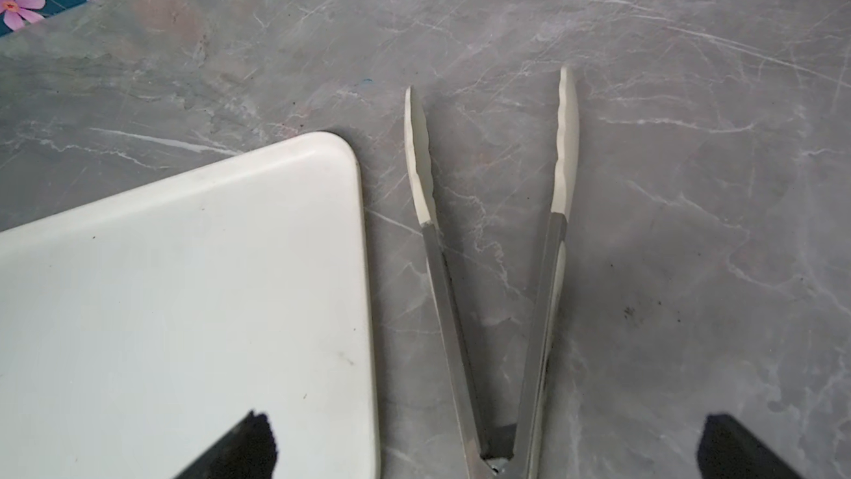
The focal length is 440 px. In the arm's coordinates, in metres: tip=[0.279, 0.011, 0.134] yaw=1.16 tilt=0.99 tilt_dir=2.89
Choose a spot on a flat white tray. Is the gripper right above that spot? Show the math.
Flat white tray: pixel (135, 316)
Going straight down, the gripper lands at: (542, 443)
Error right in the image ≈ -0.245 m
Error up in the image ≈ 0.067 m
Image right, in the arm's axes = (cos(yaw), sin(yaw)) = (cos(1.16), sin(1.16)) = (0.399, 0.917)
Image up, in the arm's axes = (-sin(yaw), cos(yaw)) = (-0.917, 0.399)
Move = error right · image right + error up · image up = -0.245 · (0.399, 0.917) + 0.067 · (-0.917, 0.399) = (-0.159, -0.198) m
Target = tip + move = (0.279, 0.011) + (-0.159, -0.198) = (0.120, -0.187) m
Length of the move = √((-0.159)² + (-0.198)²) = 0.254 m
Lined up (within 0.02 m)? 0.254 ≥ 0.02, so no
